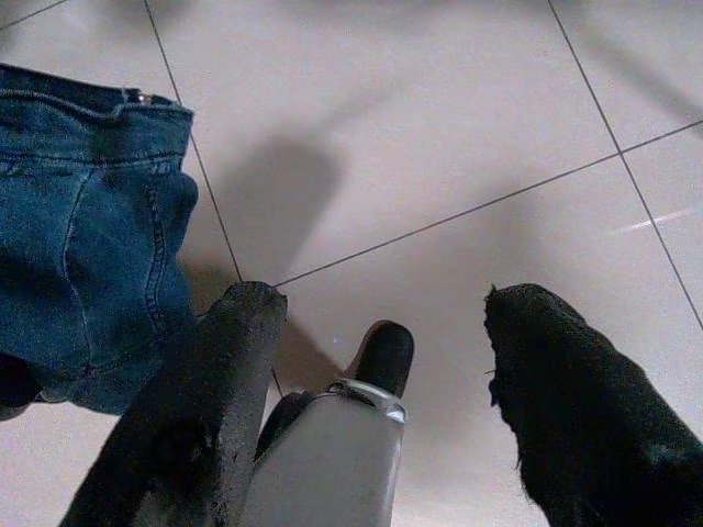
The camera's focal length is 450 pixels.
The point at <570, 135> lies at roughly 635 millimetres from the camera.
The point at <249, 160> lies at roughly 681 millimetres from the camera.
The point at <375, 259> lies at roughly 645 millimetres from the camera.
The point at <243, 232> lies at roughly 671 millimetres from the camera.
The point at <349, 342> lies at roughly 638 millimetres from the camera.
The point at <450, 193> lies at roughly 643 millimetres from the camera.
